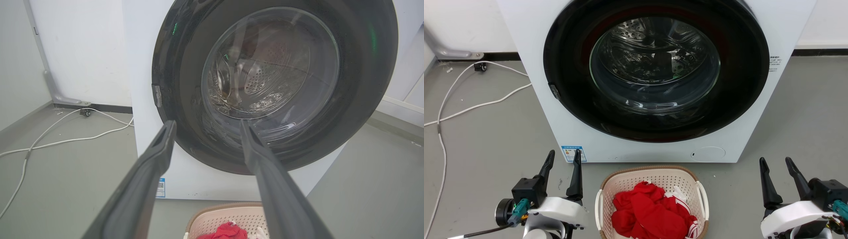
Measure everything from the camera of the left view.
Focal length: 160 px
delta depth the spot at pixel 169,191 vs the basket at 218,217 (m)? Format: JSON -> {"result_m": 0.089}
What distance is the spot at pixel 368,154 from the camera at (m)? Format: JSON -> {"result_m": 1.003}
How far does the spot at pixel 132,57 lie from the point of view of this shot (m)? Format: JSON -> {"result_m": 0.327}
